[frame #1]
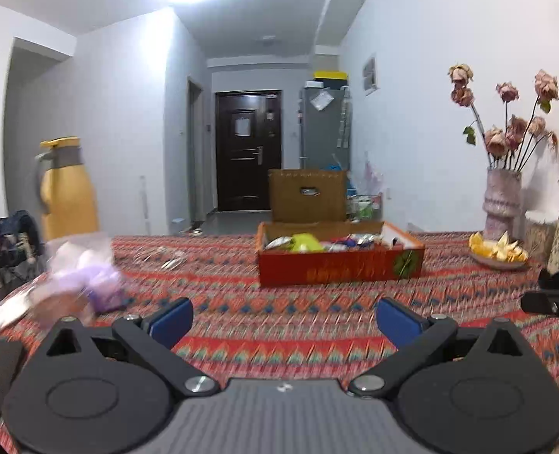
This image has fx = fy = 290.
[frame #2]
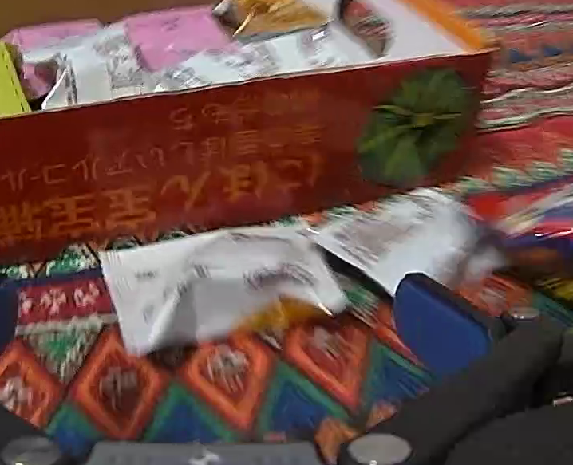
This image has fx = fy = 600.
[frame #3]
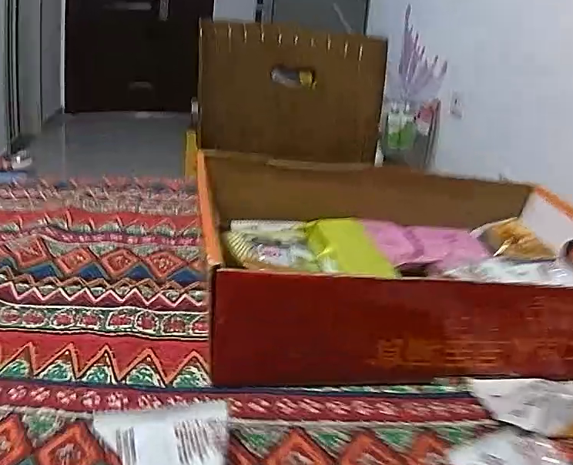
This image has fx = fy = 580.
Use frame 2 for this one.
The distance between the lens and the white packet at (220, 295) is 20 cm.
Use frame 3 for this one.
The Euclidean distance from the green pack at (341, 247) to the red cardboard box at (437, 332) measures 11 cm.
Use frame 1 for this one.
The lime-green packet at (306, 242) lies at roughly 64 cm from the camera.
